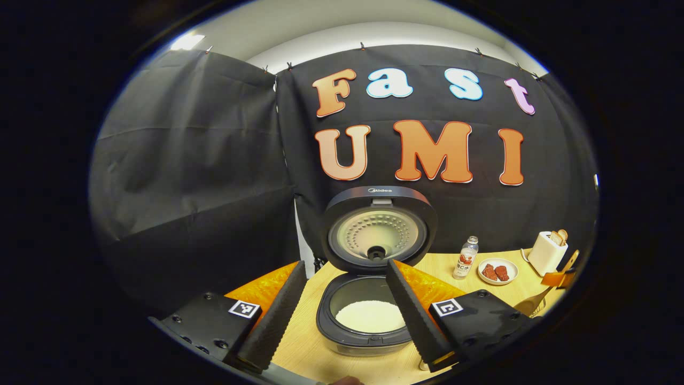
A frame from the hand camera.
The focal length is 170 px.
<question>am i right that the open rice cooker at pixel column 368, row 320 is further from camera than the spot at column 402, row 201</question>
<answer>yes</answer>
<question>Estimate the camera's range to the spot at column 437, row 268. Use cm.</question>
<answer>56.3 centimeters</answer>
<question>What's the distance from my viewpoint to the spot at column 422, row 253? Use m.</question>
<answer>0.328 meters</answer>
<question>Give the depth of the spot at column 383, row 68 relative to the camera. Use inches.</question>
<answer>26.4 inches</answer>
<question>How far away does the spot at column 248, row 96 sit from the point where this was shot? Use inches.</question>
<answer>30.0 inches</answer>
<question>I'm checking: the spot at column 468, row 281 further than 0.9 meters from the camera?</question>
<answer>no</answer>
